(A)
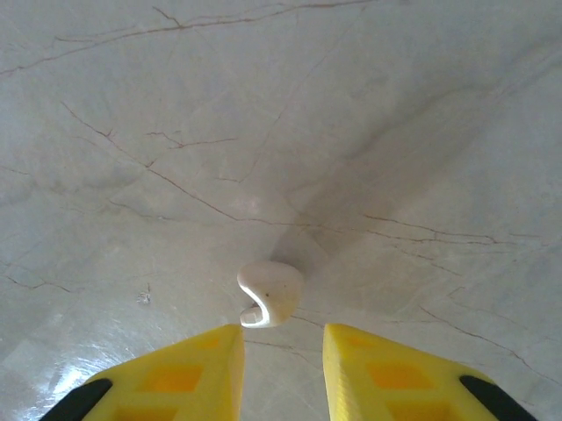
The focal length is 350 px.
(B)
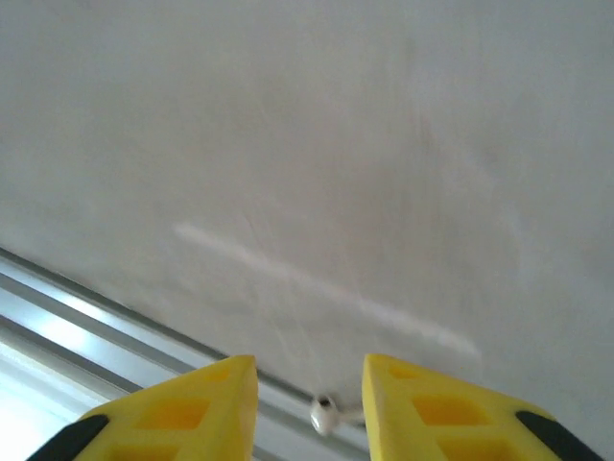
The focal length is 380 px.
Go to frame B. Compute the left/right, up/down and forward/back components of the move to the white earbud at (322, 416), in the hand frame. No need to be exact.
right 0 inches, then down 4 inches, then forward 3 inches
